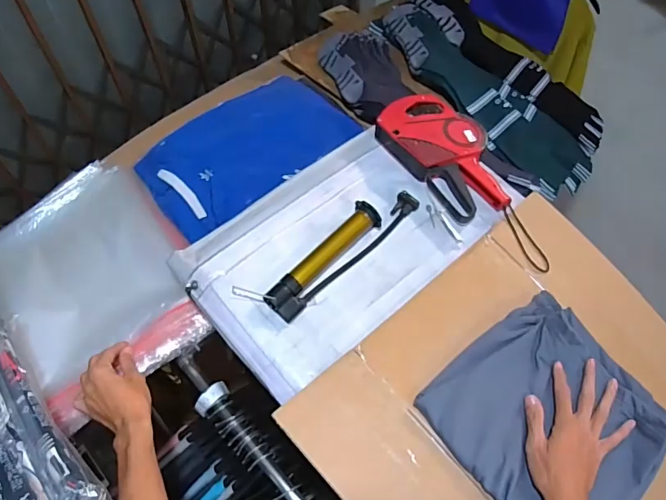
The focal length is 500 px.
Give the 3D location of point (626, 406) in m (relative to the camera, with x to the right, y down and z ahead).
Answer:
(0.371, 0.172, 0.524)

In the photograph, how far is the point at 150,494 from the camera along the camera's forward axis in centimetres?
47.0

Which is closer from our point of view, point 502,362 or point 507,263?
point 502,362

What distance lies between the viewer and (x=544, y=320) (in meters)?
0.59

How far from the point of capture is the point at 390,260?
0.67 metres

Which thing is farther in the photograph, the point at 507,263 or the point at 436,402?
the point at 507,263

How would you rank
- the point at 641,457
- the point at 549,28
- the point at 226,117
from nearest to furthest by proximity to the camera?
the point at 641,457, the point at 226,117, the point at 549,28

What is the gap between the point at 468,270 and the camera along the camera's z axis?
0.66 meters

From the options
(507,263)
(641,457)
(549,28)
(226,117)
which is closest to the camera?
(641,457)

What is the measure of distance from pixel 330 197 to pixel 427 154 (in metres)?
0.15

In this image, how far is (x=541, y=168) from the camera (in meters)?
0.90

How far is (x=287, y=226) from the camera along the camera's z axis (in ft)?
2.26

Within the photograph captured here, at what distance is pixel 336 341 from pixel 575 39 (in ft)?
3.62

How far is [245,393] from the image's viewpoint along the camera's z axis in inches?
29.49

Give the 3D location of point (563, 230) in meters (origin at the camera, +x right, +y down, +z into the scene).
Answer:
(0.335, -0.042, 0.678)

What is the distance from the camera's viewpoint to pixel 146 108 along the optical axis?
5.506 feet

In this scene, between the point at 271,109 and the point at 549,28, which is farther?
the point at 549,28

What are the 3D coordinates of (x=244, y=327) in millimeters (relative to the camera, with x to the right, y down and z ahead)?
(-110, 95, 609)

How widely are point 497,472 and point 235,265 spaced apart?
1.354 feet

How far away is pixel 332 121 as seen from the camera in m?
0.91

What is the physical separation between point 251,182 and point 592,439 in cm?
63.1

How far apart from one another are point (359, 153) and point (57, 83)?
1091 mm

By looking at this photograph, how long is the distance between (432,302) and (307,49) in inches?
25.41
